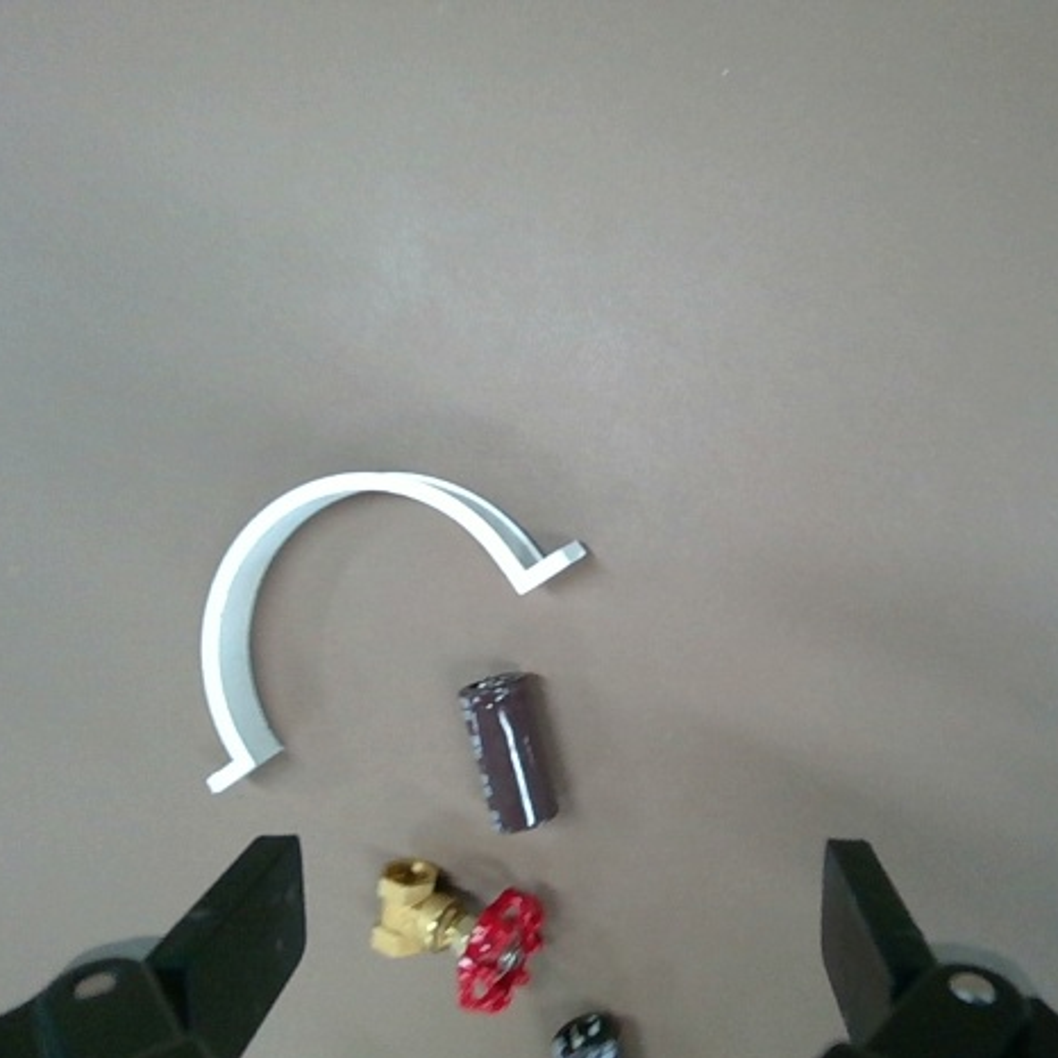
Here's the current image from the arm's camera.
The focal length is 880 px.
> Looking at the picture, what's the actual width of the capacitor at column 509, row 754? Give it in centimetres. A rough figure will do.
3 cm
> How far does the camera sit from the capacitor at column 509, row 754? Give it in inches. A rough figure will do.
14 in
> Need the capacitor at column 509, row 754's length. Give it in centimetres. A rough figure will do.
6 cm
